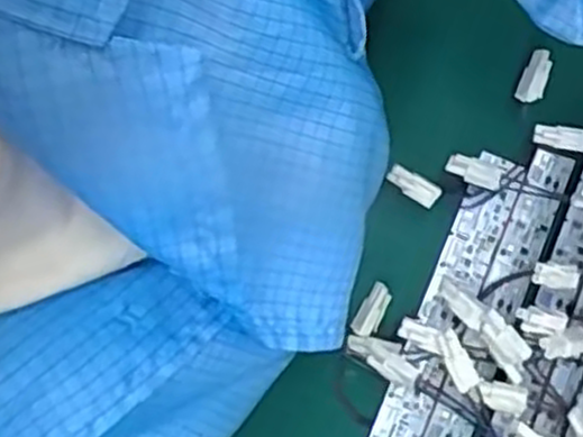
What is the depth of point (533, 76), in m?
0.391
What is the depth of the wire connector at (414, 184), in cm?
39.2
